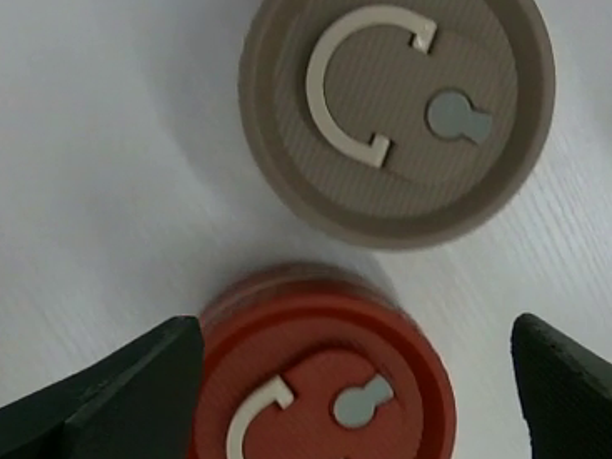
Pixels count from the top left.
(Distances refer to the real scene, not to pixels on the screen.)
Could you work out the distance between the spot at (274, 374) and the spot at (476, 408)?
roughly 128 mm

How far into the scene is the spot at (277, 411), counting from the camera?
Close to 248 mm.

Is the spot at (125, 92) nearer than 600 mm to the camera or not? Write 1 for yes and 0 for no.
1

The spot at (134, 454) and the spot at (274, 374): which is further from the camera?
The more distant is the spot at (274, 374).

What's the depth to the spot at (197, 297)?
301 mm, roughly.

depth of the spot at (476, 408)
Roughly 324 mm.

How far away from the viewer does the spot at (417, 274) sit?
Roughly 309 mm from the viewpoint.

How far is the spot at (277, 411) away from the spot at (125, 92)?
I get 147 mm.

